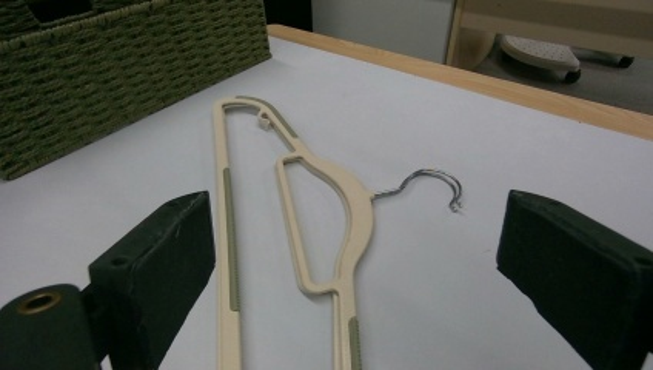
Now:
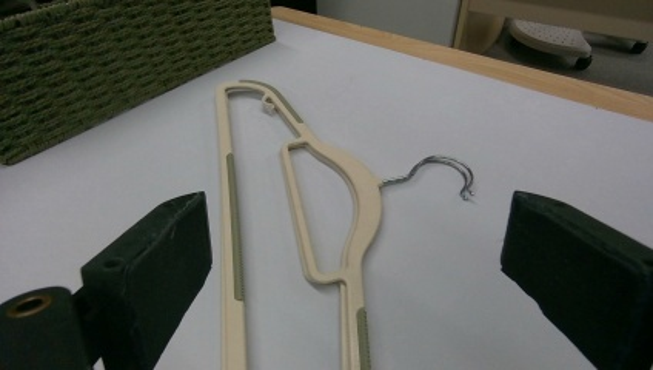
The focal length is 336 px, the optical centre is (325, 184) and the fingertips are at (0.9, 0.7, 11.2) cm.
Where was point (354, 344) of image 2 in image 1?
[346, 352]
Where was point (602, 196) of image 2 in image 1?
[586, 206]
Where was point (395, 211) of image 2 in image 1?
[386, 223]
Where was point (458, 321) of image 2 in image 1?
[449, 327]
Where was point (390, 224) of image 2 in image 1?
[382, 235]
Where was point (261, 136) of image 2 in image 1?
[256, 151]
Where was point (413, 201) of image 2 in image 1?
[404, 213]
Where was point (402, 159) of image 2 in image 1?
[393, 172]
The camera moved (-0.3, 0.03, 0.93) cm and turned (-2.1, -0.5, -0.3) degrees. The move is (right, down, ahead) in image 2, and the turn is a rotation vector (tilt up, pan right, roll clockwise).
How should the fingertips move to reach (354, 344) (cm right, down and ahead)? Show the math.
In image 1: (346, 352)
Lens distortion: small
Without the rotation = (346, 352) rotated by (2.1, 0.5, 0.3) degrees = (348, 337)
Shift in y = 337 − 344 = -7 px, too small to triangulate
Depth by eye ≈ 19.5 cm
Right of the camera = (x − centre x) × depth ÷ focal length = (354 − 325) × 19.5 ÷ 336 = 1.7 cm
Down from the camera = (y − centre y) × depth ÷ focal length = (344 − 184) × 19.5 ÷ 336 = 9.3 cm
Offset = (right, down, depth) − fingertips = (1.7, 9.3, 19.5) − (0.9, 0.7, 11.2) = (0.8, 8.6, 8.3) cm
Would closing now pinch that exact spot? no
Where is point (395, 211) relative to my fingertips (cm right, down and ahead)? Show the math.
In image 1: (386, 223)
Lens distortion: small
Without the rotation = (386, 223) rotated by (2.1, 0.5, 0.3) degrees = (389, 211)
Shift in x = 389 − 395 = -6 px, too small to triangulate
Depth by eye ≈ 26.6 cm
Right of the camera = (x − centre x) × depth ÷ focal length = (395 − 325) × 26.6 ÷ 336 = 5.5 cm
Down from the camera = (y − centre y) × depth ÷ focal length = (211 − 184) × 26.6 ÷ 336 = 2.1 cm
Offset = (right, down, depth) − fingertips = (5.5, 2.1, 26.6) − (0.9, 0.7, 11.2) = (4.6, 1.4, 15.4) cm
Would closing now pinch that exact spot? no
